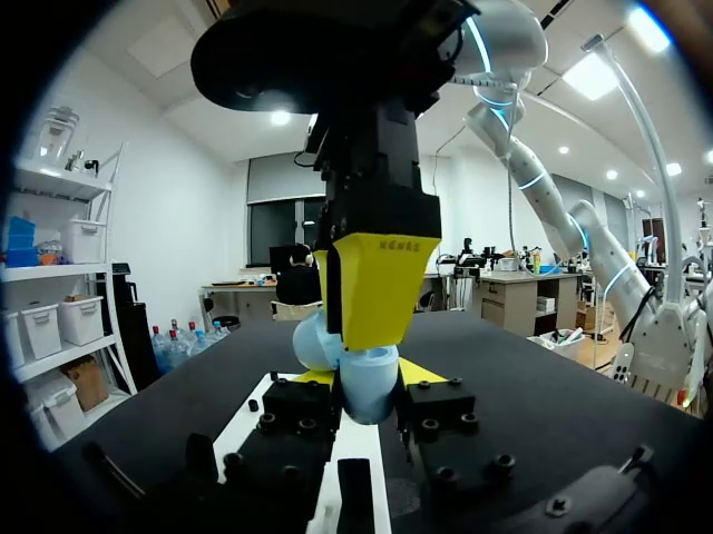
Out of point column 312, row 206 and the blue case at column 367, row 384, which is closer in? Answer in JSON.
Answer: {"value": "blue case at column 367, row 384"}
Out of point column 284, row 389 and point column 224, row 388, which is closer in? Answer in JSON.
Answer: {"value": "point column 284, row 389"}
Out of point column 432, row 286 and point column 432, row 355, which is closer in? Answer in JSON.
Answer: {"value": "point column 432, row 355"}
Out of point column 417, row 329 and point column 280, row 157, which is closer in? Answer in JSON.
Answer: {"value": "point column 417, row 329"}
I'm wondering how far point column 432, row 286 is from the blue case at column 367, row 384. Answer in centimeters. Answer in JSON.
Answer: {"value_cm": 264.1}
